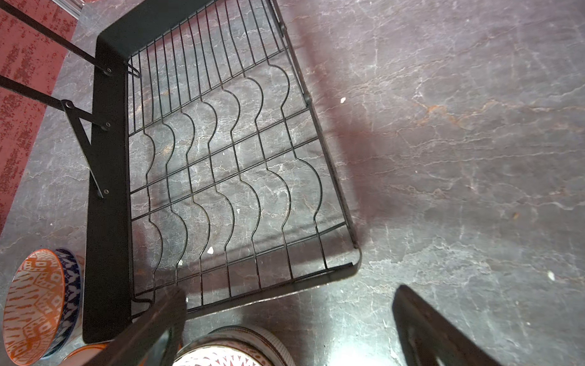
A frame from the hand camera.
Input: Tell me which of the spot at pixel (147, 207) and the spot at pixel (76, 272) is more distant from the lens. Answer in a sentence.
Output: Given the spot at pixel (147, 207) and the spot at pixel (76, 272), the farther one from the lens is the spot at pixel (147, 207).
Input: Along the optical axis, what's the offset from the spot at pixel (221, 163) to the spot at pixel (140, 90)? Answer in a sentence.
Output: The spot at pixel (140, 90) sits deeper in the scene than the spot at pixel (221, 163), by 8.1 cm.
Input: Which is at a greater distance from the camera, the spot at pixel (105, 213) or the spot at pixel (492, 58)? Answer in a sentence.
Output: Comparing how far the spot at pixel (105, 213) and the spot at pixel (492, 58) are from the camera, the farther is the spot at pixel (105, 213).
